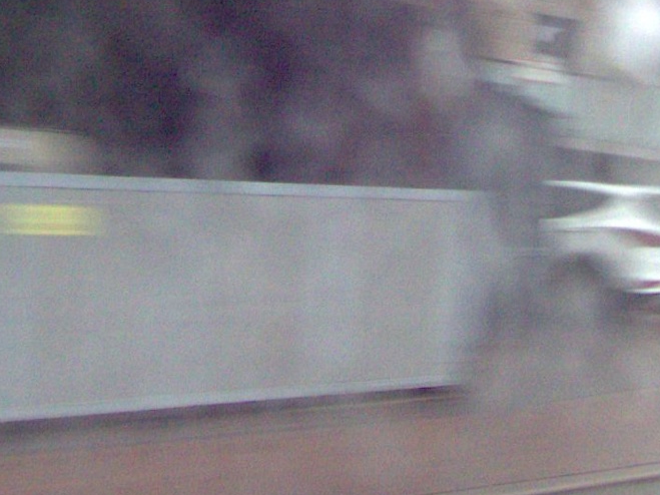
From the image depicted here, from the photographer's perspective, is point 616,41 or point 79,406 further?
point 616,41

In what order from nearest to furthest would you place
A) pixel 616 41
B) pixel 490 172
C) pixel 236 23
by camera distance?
1. pixel 490 172
2. pixel 236 23
3. pixel 616 41

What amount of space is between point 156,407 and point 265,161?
5044 millimetres

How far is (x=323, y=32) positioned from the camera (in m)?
10.6

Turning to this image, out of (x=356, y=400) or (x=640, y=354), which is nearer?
(x=356, y=400)

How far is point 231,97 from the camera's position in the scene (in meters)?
13.0

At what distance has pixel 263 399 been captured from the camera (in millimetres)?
7758

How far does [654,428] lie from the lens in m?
7.20

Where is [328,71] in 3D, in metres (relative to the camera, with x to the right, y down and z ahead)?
(-0.01, -1.86, 10.84)

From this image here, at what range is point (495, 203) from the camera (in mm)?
9533

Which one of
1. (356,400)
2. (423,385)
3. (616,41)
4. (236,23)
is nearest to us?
(356,400)

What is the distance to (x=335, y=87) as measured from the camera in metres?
10.7

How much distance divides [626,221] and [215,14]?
509 cm

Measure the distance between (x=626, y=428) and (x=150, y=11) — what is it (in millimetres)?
6719

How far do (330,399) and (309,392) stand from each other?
174 mm

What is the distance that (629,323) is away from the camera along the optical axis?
38.6 feet

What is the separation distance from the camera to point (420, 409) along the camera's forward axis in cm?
806

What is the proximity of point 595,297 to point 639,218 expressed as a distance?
99 centimetres

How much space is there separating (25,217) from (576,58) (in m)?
14.3

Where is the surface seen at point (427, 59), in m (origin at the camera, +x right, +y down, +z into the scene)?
(0.88, -1.63, 8.83)

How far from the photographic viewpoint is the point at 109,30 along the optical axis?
12129 mm

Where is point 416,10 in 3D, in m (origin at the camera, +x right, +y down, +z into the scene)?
(0.78, -2.05, 8.86)
